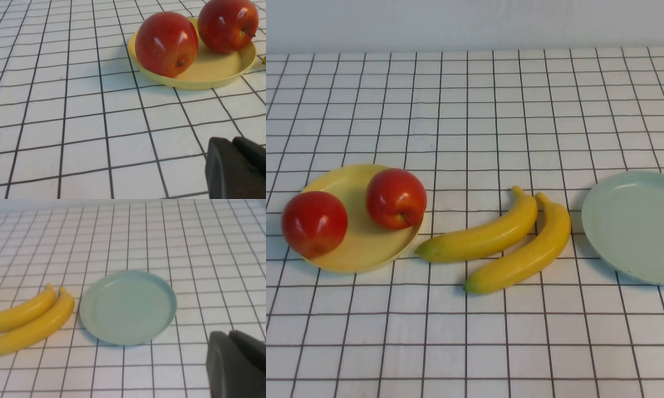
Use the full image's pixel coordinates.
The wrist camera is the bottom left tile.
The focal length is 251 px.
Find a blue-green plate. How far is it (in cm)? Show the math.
Location: (128, 306)
Opposite edges: (79, 310), (177, 305)
Size in pixels = √((177 − 79)² + (310 − 305)²) = 98 px
Physical size ≈ 18.9 cm
Distance = focal length × physical size / size in pixels = 251 × 18.9 / 98 = 48.4 cm
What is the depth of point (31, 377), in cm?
42.9
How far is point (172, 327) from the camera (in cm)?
46.5
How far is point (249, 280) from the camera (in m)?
0.522
